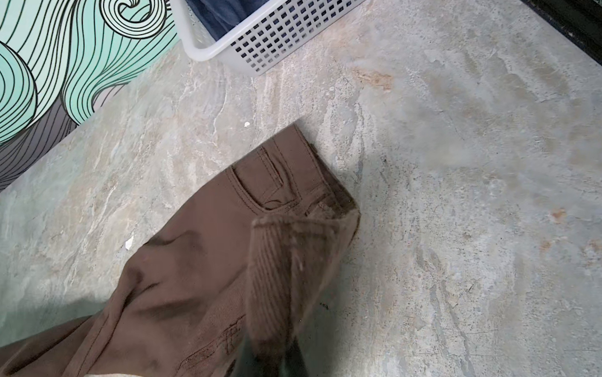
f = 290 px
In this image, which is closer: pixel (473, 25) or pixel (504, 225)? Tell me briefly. Pixel (504, 225) is nearer.
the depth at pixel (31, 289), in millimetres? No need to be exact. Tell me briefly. Pixel (31, 289) sits about 475 mm away.
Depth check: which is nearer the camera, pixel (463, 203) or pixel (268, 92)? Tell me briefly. Pixel (463, 203) is closer.
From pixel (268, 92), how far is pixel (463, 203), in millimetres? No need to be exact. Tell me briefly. About 261 mm apart.
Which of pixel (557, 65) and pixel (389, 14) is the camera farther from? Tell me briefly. That's pixel (389, 14).
